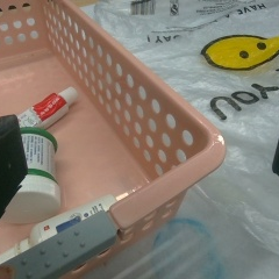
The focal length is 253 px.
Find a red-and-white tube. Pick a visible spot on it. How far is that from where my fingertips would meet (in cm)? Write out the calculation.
Where the fingertips would meet: pixel (148, 128), depth: about 10.8 cm
Red-and-white tube: pixel (47, 107), depth: about 22.2 cm
Forward = object depth - fingertip depth = 22.2 - 10.8 = 11.4 cm
Right of the fingertips: about -8.3 cm
Down from the fingertips: about -2.4 cm
Distance = sqrt(forward^2 + right^2 + down^2) = sqrt(11.4^2 + (-8.3)^2 + (-2.4)^2) = 14.3 cm
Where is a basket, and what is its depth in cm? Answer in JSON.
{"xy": [193, 144], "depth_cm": 13.6}
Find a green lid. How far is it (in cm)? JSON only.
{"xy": [42, 133], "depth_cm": 18.0}
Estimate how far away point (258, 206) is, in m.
0.189
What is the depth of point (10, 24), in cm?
28.0
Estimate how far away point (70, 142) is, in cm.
22.0
